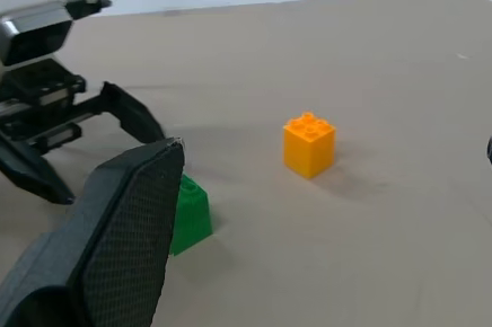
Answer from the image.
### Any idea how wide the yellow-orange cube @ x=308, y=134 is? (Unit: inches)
1.5

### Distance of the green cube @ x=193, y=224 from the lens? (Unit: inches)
10.8

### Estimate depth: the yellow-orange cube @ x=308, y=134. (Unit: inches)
13.0

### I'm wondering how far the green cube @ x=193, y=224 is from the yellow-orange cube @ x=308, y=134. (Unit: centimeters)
10.6

